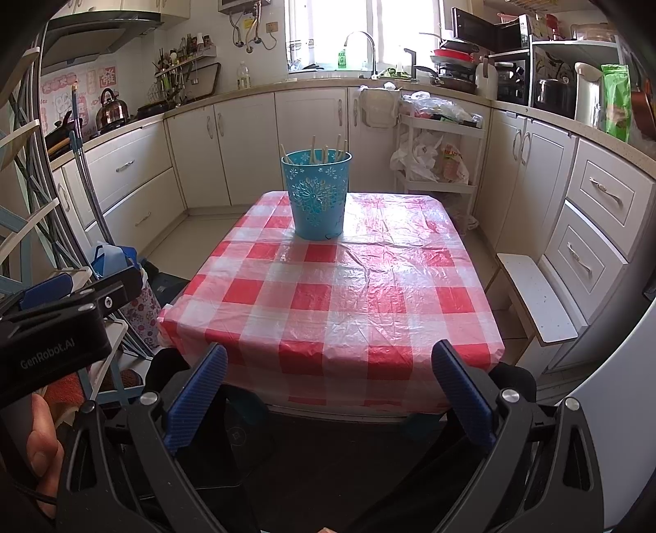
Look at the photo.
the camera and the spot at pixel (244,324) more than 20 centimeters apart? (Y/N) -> Y
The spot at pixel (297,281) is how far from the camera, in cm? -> About 40 centimeters
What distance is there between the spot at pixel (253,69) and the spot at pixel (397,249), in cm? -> About 176 centimeters
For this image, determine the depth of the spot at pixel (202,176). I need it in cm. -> About 136 centimeters
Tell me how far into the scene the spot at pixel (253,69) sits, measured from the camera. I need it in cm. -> About 129 centimeters
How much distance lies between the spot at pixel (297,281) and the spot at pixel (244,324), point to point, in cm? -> About 11 centimeters
